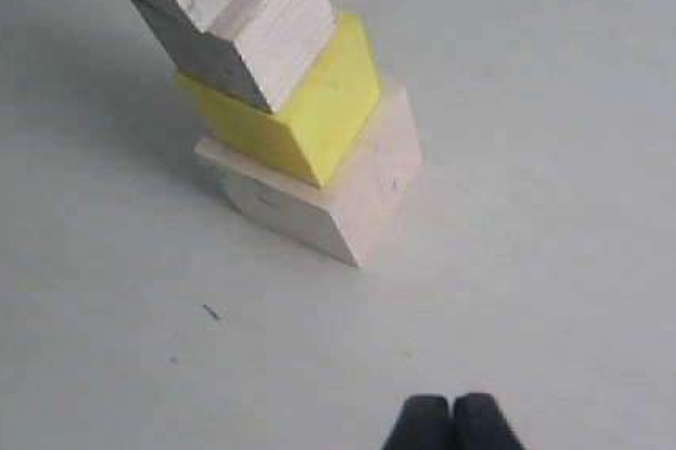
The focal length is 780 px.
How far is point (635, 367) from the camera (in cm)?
40.2
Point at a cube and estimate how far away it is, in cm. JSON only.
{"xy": [340, 218], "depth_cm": 38.8}
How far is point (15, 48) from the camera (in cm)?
53.4
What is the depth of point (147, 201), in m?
0.475
